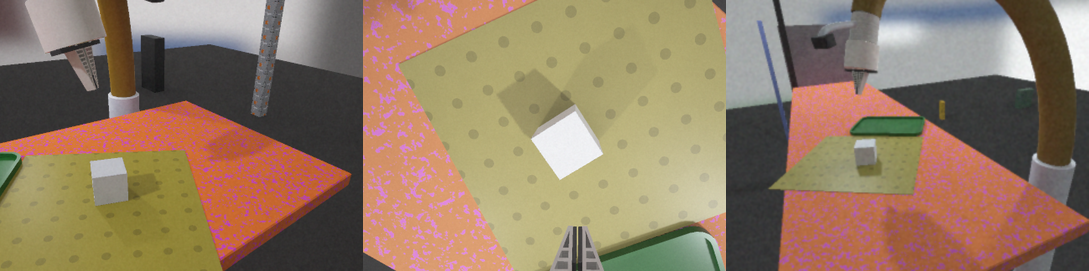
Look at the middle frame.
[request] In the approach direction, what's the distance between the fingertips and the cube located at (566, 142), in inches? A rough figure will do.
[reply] Approximately 5 inches.
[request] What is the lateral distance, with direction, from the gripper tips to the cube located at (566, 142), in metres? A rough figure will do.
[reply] 0.01 metres to the left.
